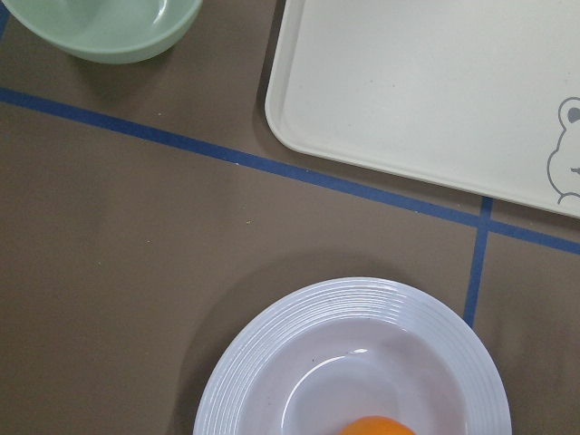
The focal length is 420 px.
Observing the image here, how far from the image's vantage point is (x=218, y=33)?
1.077ft

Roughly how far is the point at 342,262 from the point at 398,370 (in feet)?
0.30

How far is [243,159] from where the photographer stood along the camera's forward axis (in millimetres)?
323

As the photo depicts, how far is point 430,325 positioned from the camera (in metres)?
0.30

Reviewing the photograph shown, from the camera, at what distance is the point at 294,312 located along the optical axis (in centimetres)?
28.5

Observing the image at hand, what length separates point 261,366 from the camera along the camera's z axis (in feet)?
0.91

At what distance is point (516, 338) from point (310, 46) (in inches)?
11.50

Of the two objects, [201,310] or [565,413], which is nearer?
[201,310]

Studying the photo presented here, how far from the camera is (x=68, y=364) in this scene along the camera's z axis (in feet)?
0.96

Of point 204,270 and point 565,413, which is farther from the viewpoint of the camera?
point 565,413

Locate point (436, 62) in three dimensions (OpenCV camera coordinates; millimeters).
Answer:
(124, -133, 355)

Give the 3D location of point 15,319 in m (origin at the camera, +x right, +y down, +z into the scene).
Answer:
(-0.189, 0.069, 0.288)

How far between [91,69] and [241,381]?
24.9cm

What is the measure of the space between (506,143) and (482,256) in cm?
9.9

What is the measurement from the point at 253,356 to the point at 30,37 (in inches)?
11.01

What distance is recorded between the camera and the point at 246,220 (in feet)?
1.05

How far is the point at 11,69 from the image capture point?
302mm

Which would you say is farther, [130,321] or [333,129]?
[333,129]

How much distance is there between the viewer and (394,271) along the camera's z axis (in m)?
0.34

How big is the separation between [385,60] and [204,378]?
28.7 centimetres

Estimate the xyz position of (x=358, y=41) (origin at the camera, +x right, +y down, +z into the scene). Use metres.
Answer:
(0.056, -0.146, 0.345)
